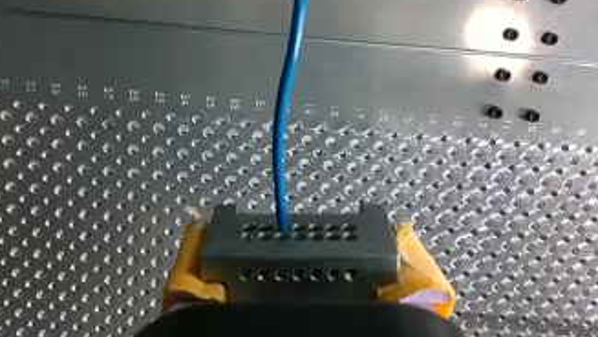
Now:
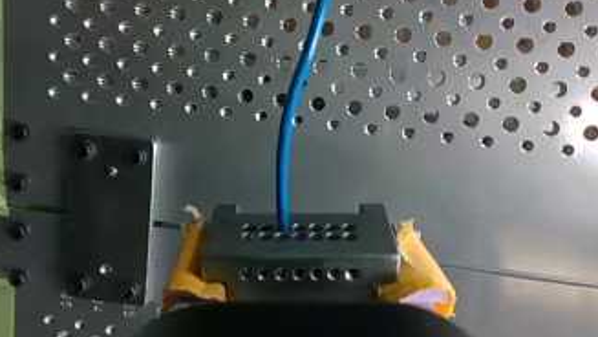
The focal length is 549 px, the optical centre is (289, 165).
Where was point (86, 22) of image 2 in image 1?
out of view
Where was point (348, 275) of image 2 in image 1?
moved
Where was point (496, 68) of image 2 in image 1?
out of view
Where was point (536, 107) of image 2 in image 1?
out of view
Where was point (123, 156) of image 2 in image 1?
out of view
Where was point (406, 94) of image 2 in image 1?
out of view
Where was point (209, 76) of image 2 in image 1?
out of view
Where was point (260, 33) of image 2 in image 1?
out of view
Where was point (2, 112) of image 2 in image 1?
out of view
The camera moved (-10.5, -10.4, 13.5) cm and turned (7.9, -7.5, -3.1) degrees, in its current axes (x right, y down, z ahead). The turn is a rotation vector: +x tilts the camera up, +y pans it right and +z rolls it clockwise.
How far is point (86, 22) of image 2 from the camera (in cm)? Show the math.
Same point in image 1: out of view, so can't triangulate
Depth: about 30.6 cm
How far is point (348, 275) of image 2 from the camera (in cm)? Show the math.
Same point in image 1: it moved, so can't triangulate
Depth: about 11.6 cm
